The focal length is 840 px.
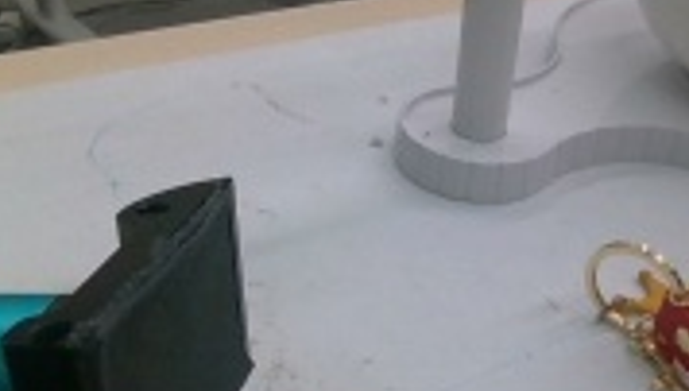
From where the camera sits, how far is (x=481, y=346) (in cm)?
22.4

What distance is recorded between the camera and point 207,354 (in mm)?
93

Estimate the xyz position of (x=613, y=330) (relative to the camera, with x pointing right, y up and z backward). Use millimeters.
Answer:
(77, -39, -230)

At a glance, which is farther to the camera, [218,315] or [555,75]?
[555,75]

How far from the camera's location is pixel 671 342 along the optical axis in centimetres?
21.3

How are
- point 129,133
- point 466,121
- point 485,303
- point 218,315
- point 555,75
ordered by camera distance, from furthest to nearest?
point 555,75 → point 129,133 → point 466,121 → point 485,303 → point 218,315

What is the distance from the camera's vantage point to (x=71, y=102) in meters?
0.33

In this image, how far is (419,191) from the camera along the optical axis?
0.29 meters

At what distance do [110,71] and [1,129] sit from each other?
0.06 meters

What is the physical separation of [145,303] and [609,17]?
36.3 centimetres

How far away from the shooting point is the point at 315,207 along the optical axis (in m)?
0.28

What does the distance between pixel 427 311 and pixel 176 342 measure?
6.14 inches

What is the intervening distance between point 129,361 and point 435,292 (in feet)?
0.57

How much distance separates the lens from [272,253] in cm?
25.6

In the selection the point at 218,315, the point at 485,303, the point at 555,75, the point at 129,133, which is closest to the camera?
the point at 218,315

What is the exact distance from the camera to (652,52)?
36.1cm

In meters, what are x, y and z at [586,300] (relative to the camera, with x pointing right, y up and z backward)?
(0.072, -0.031, -0.241)

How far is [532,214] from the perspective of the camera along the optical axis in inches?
10.91

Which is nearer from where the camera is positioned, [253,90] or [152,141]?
[152,141]

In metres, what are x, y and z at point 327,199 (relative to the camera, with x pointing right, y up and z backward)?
(-0.005, -0.002, -0.281)

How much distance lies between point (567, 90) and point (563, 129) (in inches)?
1.33

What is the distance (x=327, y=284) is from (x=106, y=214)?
0.07m
